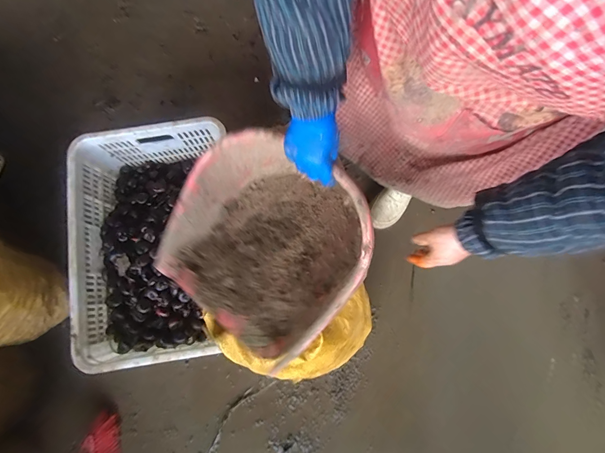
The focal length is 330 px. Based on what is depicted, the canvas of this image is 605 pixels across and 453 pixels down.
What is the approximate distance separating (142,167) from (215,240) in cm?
54.8

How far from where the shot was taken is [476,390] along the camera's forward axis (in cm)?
109.9

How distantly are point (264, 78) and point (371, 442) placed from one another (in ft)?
4.28

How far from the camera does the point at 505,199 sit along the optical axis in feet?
1.33

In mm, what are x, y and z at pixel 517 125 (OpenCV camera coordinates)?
(244, -115, 370)

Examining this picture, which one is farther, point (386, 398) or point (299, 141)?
point (386, 398)

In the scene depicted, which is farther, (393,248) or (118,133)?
(393,248)

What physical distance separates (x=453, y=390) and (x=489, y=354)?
0.17 meters

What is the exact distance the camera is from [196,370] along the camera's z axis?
1065mm

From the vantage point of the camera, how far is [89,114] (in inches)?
52.90

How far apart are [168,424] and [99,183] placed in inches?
30.34

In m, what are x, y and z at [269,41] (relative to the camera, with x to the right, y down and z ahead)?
(-0.037, -0.209, 0.367)

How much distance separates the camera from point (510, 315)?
113.5 centimetres

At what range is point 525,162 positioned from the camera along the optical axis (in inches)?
20.06

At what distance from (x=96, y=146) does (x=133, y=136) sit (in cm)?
11.8

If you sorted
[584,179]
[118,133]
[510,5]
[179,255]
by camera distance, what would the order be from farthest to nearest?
[118,133] → [179,255] → [584,179] → [510,5]

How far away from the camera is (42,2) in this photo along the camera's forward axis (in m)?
1.36

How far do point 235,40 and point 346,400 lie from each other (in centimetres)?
136.3

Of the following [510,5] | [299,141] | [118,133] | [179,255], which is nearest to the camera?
[510,5]

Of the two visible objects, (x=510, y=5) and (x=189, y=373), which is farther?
(x=189, y=373)

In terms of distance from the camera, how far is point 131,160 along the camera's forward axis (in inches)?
40.65

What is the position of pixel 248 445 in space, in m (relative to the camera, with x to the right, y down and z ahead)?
(-0.169, 0.681, 1.040)

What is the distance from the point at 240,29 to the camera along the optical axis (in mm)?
1285
